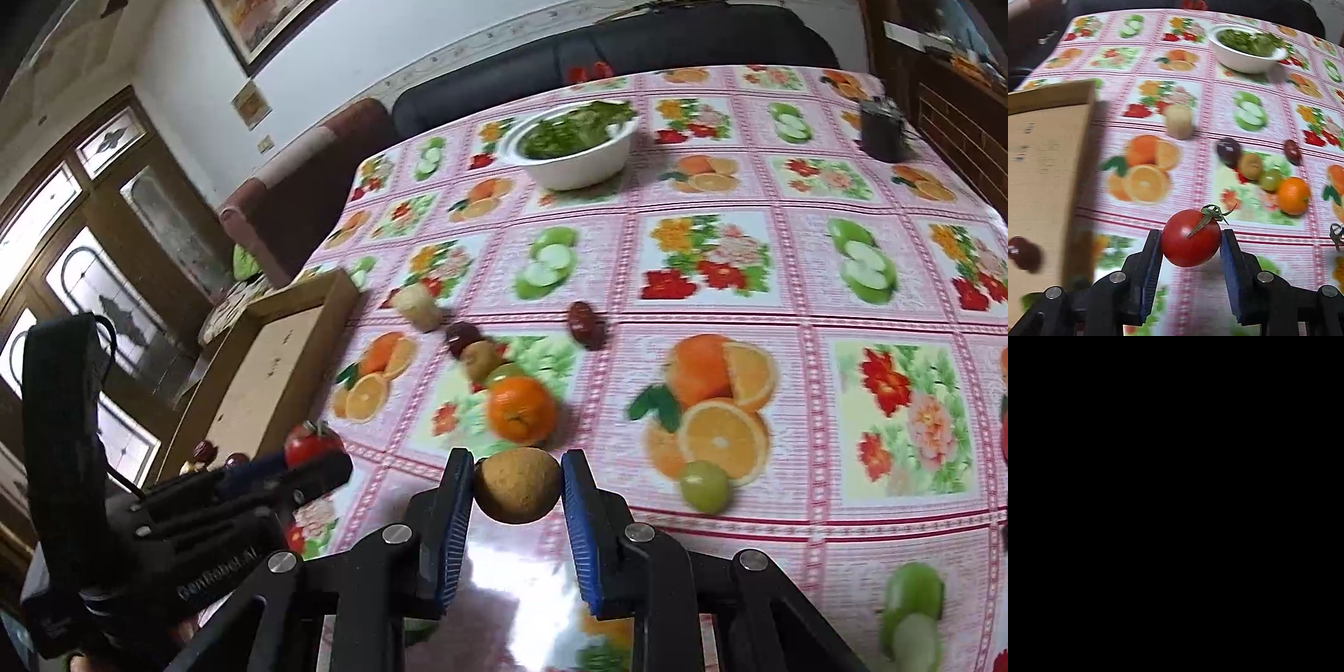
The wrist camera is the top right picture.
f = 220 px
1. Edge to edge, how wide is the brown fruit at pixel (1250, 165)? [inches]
1.0 inches
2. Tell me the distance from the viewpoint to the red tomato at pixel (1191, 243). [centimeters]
10.7 centimeters
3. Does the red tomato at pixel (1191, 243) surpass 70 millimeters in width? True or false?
false
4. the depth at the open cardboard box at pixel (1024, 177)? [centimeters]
19.2 centimeters
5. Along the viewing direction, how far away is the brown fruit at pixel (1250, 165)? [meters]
0.207 meters
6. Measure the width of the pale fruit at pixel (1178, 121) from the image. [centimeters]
3.2 centimeters
